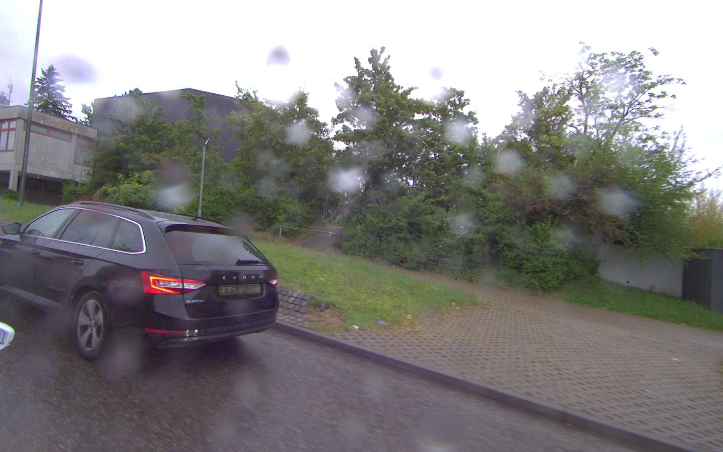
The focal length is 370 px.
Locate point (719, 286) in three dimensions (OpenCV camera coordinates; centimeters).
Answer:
(1402, 189, 1462)

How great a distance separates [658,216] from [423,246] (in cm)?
1038

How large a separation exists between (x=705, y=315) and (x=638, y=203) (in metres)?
4.95

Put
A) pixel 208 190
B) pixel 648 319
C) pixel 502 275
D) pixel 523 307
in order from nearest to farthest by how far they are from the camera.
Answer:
pixel 523 307, pixel 648 319, pixel 502 275, pixel 208 190

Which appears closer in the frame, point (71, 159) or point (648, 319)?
point (648, 319)

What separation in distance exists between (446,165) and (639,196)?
809 centimetres

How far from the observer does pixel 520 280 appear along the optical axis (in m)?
14.4

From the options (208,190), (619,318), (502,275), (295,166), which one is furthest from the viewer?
(295,166)

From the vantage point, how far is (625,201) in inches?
649

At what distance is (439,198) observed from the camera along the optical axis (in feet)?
55.3

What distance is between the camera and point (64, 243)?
4.48 meters

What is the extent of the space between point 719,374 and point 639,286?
45.5ft

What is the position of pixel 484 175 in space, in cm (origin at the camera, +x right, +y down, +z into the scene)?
(599, -288, 1835)

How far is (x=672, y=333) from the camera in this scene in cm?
995

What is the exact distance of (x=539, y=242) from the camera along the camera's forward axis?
14.1m

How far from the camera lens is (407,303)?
305 inches

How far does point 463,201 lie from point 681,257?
33.2 feet

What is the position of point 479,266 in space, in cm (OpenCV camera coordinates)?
(504, 127, 1604)

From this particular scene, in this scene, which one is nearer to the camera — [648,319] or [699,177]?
[648,319]

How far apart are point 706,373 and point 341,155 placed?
63.4 ft

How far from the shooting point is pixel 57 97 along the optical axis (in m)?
74.0

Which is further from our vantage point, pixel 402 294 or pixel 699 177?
pixel 699 177

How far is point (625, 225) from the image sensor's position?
573 inches
